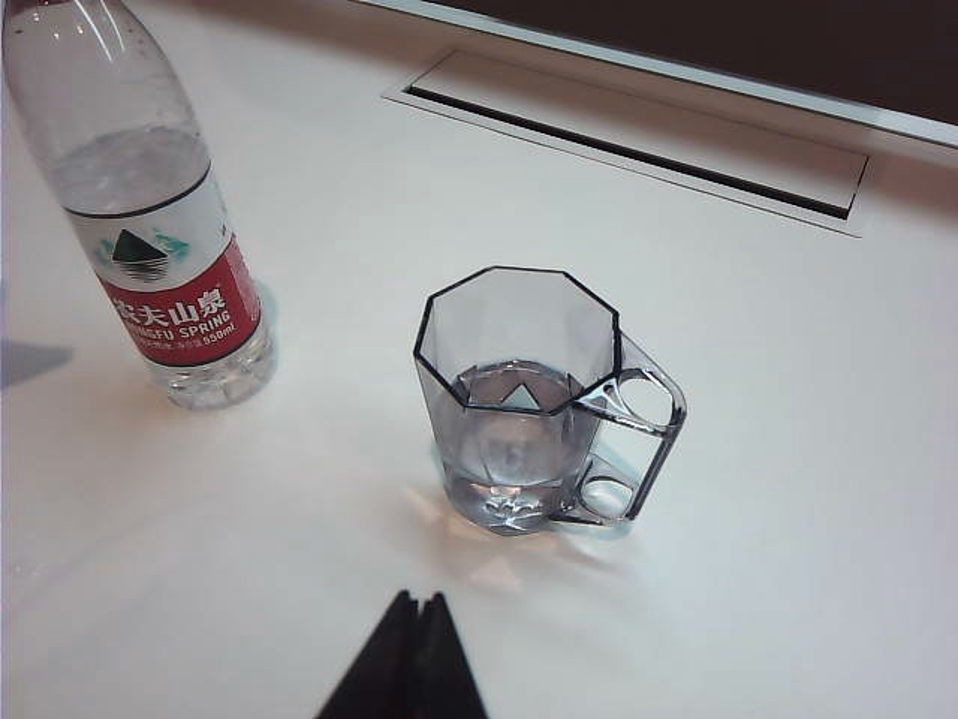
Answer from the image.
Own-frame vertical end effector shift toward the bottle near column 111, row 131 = up
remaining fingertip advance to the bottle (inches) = 7.5
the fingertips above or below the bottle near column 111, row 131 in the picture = below
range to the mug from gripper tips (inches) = 8.7
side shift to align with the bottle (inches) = left by 5.2
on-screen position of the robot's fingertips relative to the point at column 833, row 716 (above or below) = above
